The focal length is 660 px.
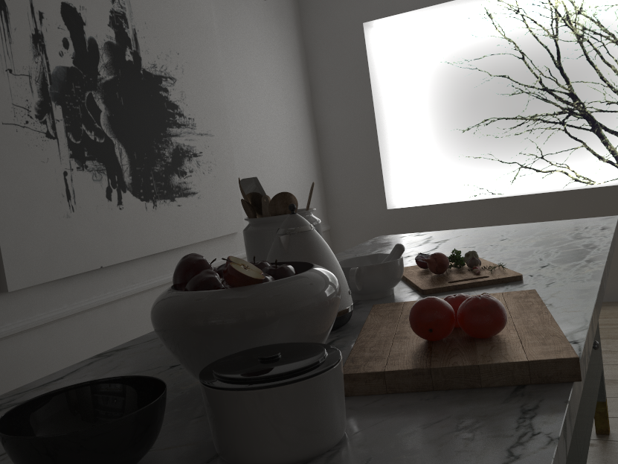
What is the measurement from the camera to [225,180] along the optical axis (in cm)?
355

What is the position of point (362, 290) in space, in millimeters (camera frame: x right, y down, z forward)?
(114, 124, 1406)

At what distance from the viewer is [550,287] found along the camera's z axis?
4.26ft

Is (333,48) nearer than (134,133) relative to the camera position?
No

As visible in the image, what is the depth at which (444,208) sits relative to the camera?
433cm

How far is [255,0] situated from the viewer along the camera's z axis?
160 inches

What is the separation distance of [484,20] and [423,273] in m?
3.37

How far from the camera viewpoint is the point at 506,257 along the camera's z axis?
67.4 inches

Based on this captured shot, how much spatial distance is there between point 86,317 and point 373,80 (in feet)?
8.68

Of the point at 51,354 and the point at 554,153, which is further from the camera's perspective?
the point at 554,153

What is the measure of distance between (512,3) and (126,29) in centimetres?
264

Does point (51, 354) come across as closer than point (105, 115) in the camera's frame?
Yes

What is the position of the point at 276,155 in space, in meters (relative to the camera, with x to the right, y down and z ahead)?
(-0.21, -0.48, 4.14)

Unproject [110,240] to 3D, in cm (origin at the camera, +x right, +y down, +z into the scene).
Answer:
(-83, 3, 276)

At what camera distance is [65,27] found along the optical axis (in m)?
2.64

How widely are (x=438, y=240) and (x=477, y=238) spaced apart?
146mm

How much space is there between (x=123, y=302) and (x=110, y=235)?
30cm

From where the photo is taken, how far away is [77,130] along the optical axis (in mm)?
2650

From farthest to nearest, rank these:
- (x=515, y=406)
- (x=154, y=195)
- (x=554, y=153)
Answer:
(x=554, y=153)
(x=154, y=195)
(x=515, y=406)

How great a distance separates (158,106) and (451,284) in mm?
2104

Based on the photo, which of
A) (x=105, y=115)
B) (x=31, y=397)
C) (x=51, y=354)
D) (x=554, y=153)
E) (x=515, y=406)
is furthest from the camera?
(x=554, y=153)

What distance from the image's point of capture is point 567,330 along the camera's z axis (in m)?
1.00

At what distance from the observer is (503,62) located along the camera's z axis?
4.42 meters
